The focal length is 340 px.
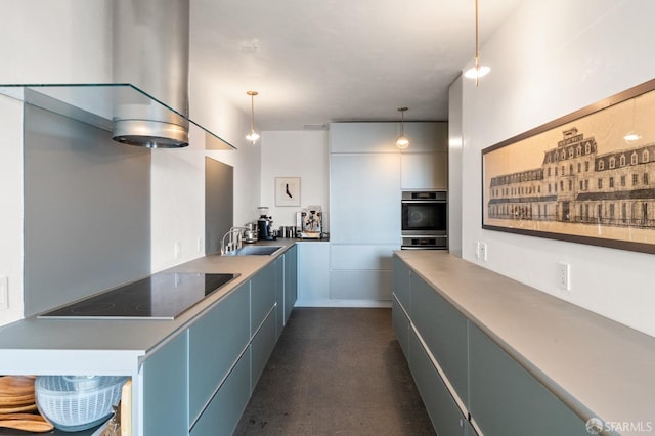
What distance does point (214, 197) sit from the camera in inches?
129

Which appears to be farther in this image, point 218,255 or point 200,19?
point 218,255

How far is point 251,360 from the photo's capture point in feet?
7.43

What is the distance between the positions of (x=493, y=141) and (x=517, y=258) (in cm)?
82

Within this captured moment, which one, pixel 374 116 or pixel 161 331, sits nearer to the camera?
pixel 161 331

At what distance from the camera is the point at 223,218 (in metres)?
3.54

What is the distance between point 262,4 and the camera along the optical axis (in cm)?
195

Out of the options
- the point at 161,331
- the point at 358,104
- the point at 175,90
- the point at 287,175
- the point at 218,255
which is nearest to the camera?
the point at 161,331

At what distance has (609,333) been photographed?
3.82 ft

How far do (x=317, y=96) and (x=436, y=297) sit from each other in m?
2.51

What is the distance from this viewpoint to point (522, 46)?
1943mm

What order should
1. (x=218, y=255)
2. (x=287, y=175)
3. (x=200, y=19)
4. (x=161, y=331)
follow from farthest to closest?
(x=287, y=175) > (x=218, y=255) > (x=200, y=19) > (x=161, y=331)

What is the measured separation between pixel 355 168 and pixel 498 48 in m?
2.49

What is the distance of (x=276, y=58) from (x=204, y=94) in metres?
0.79

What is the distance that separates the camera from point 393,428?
210cm

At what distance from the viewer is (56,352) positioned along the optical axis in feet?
3.37

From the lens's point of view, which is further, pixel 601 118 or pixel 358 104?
pixel 358 104

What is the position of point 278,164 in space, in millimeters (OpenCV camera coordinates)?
(-734, -812, 5203)

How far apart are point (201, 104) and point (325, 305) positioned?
299 cm

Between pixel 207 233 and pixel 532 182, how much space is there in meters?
2.55

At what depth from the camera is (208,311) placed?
1.52 metres

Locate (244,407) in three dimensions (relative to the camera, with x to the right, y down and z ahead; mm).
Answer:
(-508, 1156, 2098)

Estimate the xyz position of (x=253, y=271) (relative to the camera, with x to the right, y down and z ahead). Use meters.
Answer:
(-0.50, 0.36, 2.33)
